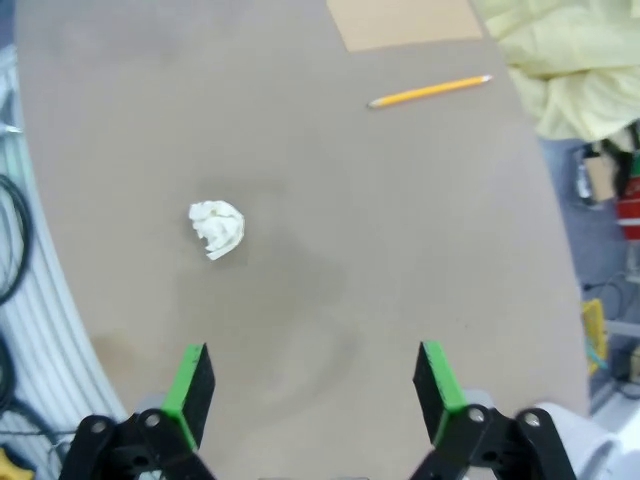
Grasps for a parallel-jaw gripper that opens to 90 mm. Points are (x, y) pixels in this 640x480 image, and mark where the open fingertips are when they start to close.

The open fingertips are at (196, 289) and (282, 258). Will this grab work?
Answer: No

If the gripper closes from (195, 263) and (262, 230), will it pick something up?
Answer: No

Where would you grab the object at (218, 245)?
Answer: [[200, 260], [237, 198]]

